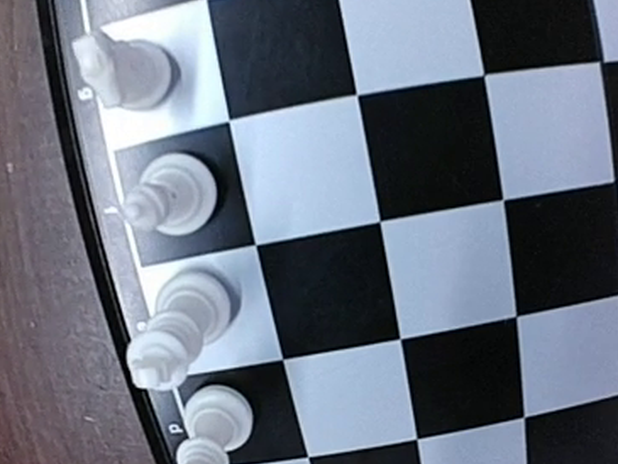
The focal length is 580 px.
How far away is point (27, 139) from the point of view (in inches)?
6.23

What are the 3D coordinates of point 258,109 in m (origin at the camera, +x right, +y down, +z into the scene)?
(-0.012, -0.030, 0.137)

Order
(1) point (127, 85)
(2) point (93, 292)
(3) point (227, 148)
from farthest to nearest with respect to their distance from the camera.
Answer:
1. (2) point (93, 292)
2. (3) point (227, 148)
3. (1) point (127, 85)

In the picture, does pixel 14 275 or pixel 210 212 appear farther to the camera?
pixel 14 275

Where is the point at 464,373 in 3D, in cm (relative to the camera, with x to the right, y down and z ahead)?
(4.2, 3.8, 14.7)

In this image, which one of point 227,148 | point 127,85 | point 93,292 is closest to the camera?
point 127,85

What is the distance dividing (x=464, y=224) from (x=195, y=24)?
8.3cm

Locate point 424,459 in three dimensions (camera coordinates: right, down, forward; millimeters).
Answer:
(32, 65, 153)

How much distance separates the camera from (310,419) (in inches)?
5.99

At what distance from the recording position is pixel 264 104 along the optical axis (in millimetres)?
137

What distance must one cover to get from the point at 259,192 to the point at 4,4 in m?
0.102

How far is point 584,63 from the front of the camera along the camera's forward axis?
0.426 feet

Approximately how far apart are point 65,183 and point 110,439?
8.5 cm

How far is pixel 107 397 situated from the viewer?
0.173 meters

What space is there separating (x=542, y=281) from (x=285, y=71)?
0.084 m

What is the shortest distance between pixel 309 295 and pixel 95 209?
0.060 m

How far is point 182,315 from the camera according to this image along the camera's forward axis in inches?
4.77

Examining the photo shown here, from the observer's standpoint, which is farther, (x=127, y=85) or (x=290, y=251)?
(x=290, y=251)

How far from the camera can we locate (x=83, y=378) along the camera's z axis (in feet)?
0.565

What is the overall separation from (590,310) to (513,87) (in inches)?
2.49

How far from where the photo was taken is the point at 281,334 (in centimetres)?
14.8

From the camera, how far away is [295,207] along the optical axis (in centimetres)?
14.1
